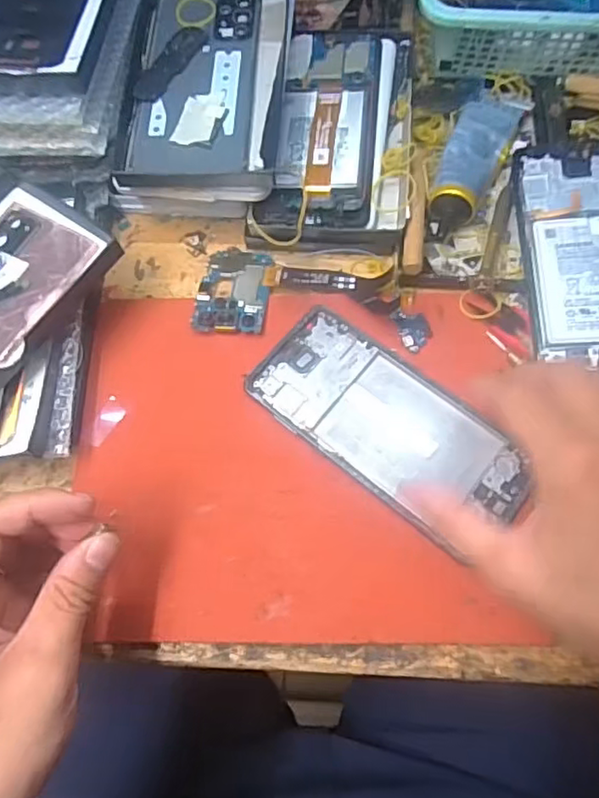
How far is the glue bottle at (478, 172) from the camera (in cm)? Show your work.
Opposite edges: (501, 95), (433, 240)
Real size ≈ 10.9 cm
Size in pixels = sqrt((501 - 433)^2 + (240 - 95)^2) = 160 px
Focal length ≈ 620 px
Depth = focal length * real size / size in pixels = 620 * 10.9 / 160 = 42.2 cm
